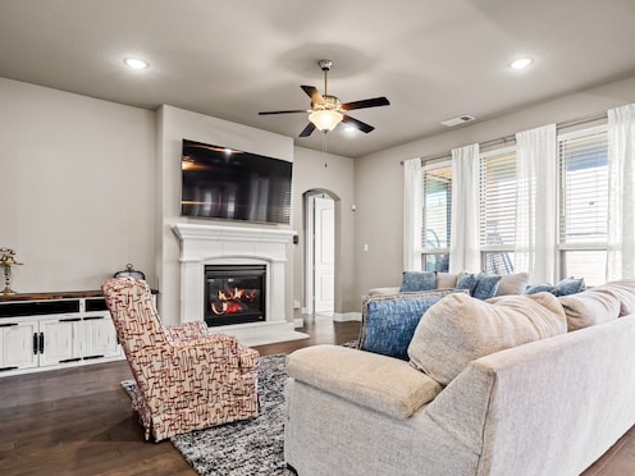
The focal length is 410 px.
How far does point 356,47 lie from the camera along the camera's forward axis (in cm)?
360

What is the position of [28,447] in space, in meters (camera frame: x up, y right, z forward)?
(-1.21, -1.66, 2.41)

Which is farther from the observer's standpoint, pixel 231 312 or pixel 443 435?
pixel 231 312

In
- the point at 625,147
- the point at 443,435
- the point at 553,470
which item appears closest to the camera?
the point at 443,435

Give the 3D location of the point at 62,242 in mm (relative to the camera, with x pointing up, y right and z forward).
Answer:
(-53, -2753, 4571)

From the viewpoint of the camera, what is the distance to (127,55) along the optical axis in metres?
3.82

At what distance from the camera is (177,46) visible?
3.64 metres

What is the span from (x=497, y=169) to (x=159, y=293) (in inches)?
176

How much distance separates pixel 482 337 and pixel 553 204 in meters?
3.96

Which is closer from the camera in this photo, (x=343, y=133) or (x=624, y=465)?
(x=624, y=465)

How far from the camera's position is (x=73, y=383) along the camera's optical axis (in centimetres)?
362

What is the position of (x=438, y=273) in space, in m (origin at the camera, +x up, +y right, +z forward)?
(-0.47, 1.63, 5.50)

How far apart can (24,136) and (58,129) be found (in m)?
0.31

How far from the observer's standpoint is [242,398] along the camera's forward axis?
2.69 m

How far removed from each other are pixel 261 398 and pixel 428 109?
380cm

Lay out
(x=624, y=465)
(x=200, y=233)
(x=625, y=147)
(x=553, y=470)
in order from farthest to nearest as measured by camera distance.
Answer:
(x=200, y=233), (x=625, y=147), (x=624, y=465), (x=553, y=470)

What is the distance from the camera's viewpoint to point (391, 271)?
6.68 metres

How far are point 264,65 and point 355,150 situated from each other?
3.14m

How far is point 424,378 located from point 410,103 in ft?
13.3

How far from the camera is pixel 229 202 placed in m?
5.45

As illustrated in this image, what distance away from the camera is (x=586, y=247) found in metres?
4.37

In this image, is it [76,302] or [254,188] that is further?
[254,188]

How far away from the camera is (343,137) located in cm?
618
